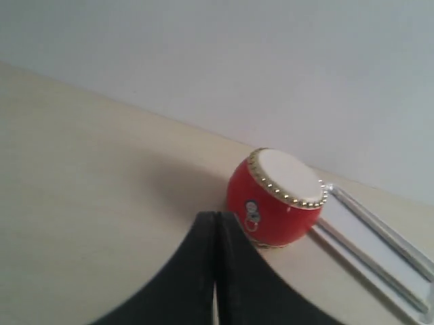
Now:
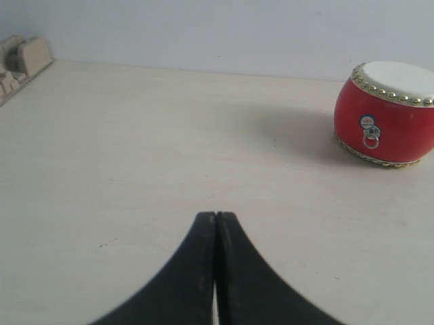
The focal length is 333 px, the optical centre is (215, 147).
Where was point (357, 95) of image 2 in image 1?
[248, 180]
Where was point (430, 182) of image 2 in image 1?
[291, 267]
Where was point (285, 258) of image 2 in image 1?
out of view
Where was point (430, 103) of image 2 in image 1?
[303, 205]
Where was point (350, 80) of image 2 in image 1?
[246, 163]
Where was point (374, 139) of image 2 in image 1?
[254, 223]
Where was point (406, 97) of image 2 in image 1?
[286, 196]
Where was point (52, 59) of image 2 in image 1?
out of view
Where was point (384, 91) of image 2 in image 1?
[270, 185]
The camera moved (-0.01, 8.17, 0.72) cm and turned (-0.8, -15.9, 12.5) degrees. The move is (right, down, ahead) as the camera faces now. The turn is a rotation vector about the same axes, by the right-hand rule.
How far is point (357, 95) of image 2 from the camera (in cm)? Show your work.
Match in image 1: (248, 180)
Lens distortion: small
Corrected for the turn = (248, 180) rotated by (0.8, 15.9, -12.5) degrees = (352, 158)
Parallax in y = 158 - 95 = 63 px
Pixels from centre = 158 - 147 = 11 px
Depth = (focal length · move down - pixels from centre · move ahead) / parallax = (333 · 8.17 - 11 · 0.72) / 63 = (2720.61 - 7.92) / 63 = 2712.69 / 63 = 43.1 cm
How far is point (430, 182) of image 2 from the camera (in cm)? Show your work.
Match in image 1: (291, 267)
Lens distortion: small
Corrected for the turn = (291, 267) rotated by (0.8, 15.9, -12.5) degrees = (424, 244)
Parallax in y = 244 - 182 = 62 px
Pixels from centre = 244 - 147 = 97 px
Depth = (focal length · move down - pixels from centre · move ahead) / parallax = (333 · 8.17 - 97 · 0.72) / 62 = (2720.61 - 69.84) / 62 = 2650.77 / 62 = 42.8 cm
